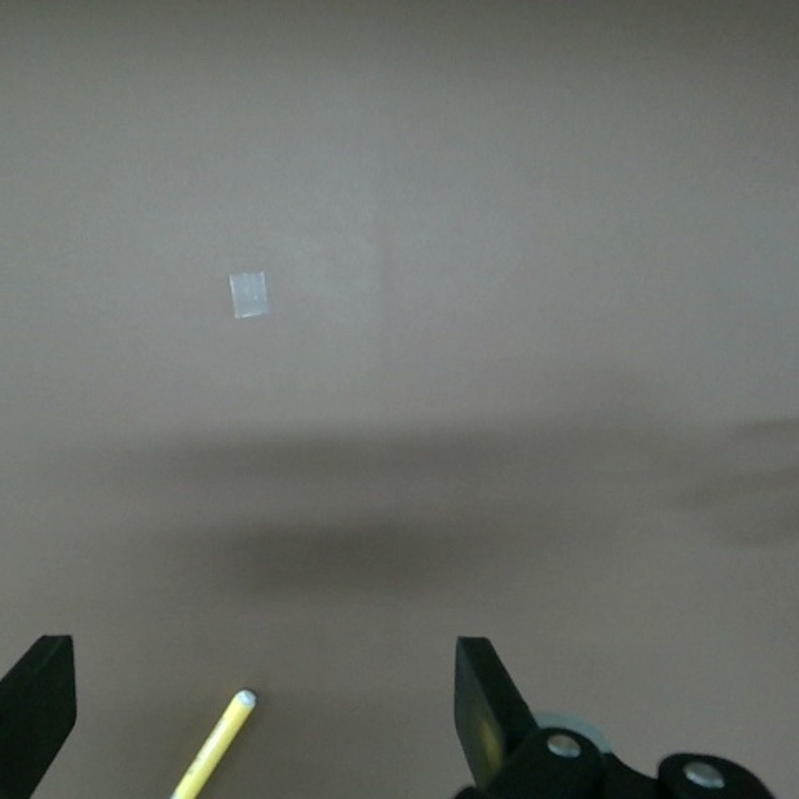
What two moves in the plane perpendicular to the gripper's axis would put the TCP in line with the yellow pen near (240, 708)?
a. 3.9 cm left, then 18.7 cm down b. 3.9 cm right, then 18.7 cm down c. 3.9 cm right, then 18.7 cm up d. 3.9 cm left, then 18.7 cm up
a
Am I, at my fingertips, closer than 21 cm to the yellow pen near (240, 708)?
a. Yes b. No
b
